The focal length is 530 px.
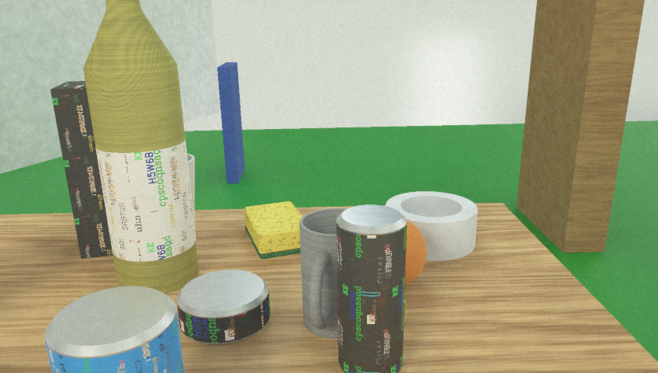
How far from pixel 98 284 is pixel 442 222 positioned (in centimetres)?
39.1

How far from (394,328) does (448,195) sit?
324 millimetres

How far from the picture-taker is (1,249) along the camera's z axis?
670mm

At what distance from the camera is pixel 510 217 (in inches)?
29.22

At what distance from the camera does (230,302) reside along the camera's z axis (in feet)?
1.542

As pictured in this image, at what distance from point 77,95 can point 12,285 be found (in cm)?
22.1

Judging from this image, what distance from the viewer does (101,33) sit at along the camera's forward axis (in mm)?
492

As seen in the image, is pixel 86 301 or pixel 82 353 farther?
pixel 86 301

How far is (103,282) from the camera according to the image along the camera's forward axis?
583 mm

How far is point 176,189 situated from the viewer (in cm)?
53.9

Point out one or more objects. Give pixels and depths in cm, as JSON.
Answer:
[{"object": "sponge", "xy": [274, 228], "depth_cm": 63.6}, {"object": "can", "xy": [223, 307], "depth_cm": 46.3}]

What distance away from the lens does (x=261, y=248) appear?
2.053ft

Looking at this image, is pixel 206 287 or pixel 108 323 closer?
pixel 108 323

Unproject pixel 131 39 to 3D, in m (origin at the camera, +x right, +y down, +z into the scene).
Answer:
(-0.183, -0.137, 0.488)

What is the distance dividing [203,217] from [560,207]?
2.065 m

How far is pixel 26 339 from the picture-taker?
1.584 ft

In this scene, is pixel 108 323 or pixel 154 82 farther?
pixel 154 82

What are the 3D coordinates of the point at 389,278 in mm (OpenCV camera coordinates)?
(44, 68, 386)
